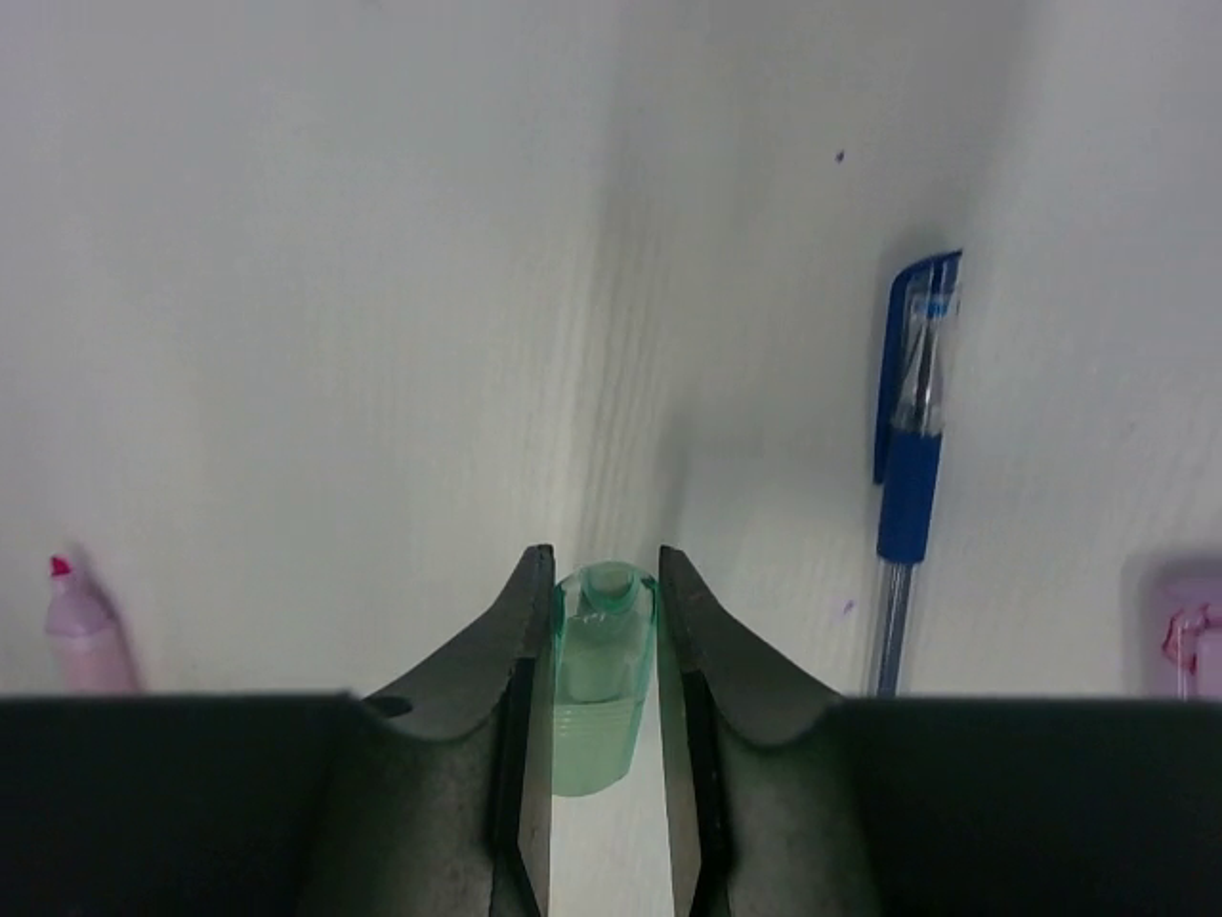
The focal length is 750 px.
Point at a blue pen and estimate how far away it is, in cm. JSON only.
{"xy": [923, 306], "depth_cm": 14.5}
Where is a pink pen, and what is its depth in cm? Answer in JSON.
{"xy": [83, 625], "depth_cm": 25.3}
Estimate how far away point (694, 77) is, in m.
0.148
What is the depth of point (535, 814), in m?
0.066
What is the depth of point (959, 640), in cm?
17.1
